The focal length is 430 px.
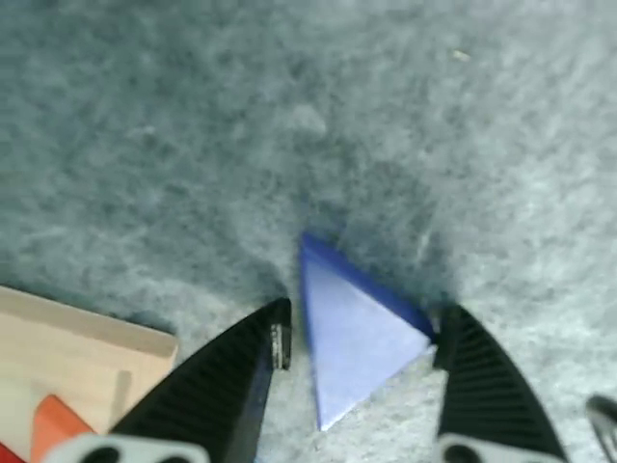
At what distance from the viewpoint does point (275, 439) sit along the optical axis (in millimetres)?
150

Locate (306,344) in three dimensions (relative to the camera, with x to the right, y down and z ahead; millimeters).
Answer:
(-4, 33, 128)

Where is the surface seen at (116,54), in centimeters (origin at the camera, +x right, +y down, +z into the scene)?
(-4.3, -3.7, 9.1)

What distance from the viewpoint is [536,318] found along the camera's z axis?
121 mm

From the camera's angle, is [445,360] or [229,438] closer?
[229,438]

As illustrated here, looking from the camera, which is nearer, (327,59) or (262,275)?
(327,59)

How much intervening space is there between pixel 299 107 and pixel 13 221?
0.259ft

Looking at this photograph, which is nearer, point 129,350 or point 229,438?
point 229,438

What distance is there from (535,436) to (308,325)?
56 millimetres

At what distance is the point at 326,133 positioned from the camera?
0.10 m

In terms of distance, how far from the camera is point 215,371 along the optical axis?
0.09 metres

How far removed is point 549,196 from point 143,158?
0.316 ft

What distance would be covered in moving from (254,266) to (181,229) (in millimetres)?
21

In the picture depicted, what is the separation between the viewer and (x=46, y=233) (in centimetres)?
11.3

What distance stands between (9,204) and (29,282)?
0.077 feet

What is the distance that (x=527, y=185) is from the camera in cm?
10.3

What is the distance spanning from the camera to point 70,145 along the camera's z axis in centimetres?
10.1

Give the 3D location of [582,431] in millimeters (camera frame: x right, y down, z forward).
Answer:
(87, 66, 143)

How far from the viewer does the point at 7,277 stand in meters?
0.12

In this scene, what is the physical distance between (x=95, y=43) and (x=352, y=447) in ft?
0.46

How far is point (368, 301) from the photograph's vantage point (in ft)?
0.35
